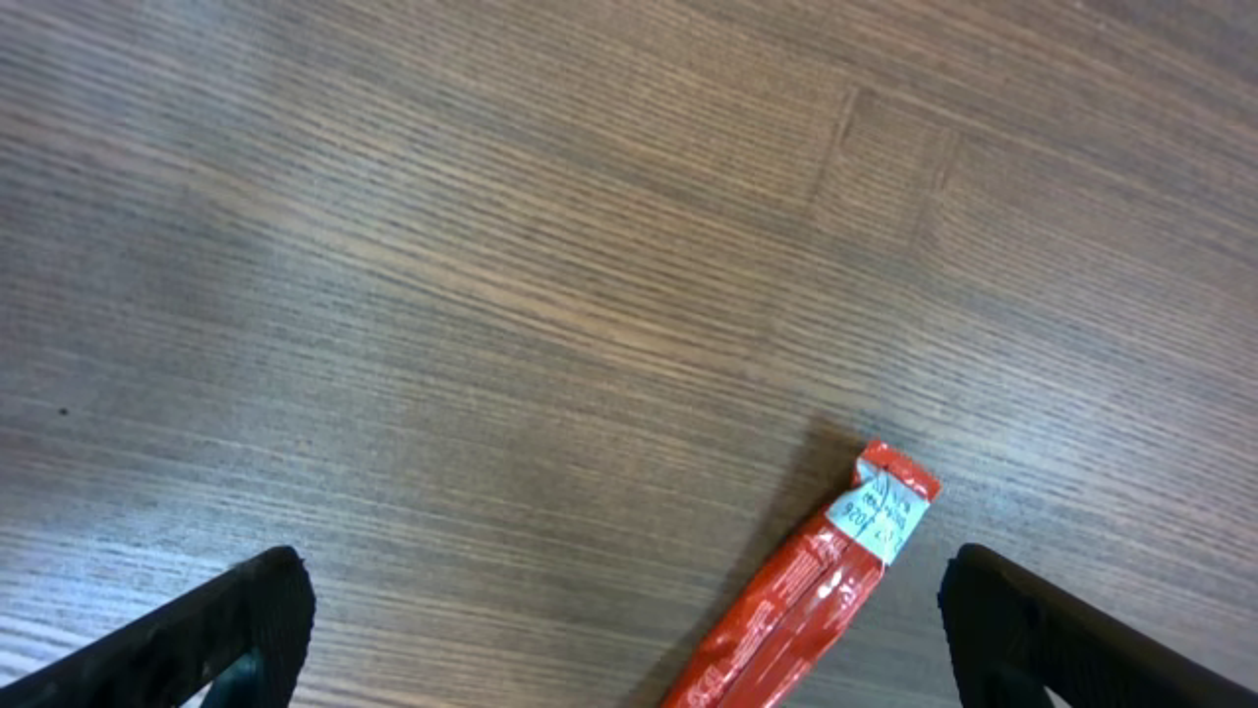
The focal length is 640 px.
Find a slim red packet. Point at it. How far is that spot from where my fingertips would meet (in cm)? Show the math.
Where the fingertips would meet: at (625, 581), depth ≈ 9.5 cm
Slim red packet: at (789, 618), depth ≈ 19.8 cm
Forward = object depth - fingertip depth = 19.8 - 9.5 = 10.3 cm
Right of the fingertips ≈ 5.0 cm
Down from the fingertips ≈ 4.8 cm
Distance = √(forward² + right² + down²) = √(10.3² + 5.0² + 4.8²) = 12.4 cm
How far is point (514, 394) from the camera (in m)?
0.187
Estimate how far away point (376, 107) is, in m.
0.171
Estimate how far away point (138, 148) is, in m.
0.164
